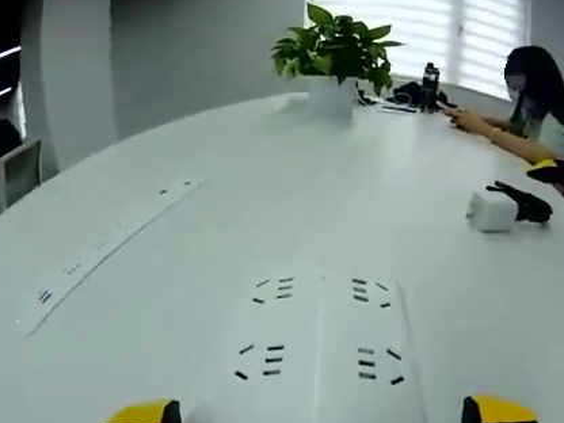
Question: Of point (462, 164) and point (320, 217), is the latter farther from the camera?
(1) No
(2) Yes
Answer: (1) No

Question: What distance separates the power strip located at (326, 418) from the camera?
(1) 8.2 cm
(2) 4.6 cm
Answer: (1) 8.2 cm

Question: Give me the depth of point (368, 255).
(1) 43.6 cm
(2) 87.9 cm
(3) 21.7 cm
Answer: (3) 21.7 cm

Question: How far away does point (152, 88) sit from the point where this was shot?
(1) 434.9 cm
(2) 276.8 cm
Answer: (2) 276.8 cm

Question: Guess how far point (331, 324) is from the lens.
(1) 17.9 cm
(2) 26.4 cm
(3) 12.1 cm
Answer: (3) 12.1 cm

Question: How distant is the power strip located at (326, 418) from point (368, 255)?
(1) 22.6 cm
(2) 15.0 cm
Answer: (2) 15.0 cm

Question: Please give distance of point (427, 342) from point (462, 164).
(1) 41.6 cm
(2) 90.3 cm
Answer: (1) 41.6 cm

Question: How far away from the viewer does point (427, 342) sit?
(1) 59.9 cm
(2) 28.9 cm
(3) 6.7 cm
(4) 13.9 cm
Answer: (4) 13.9 cm

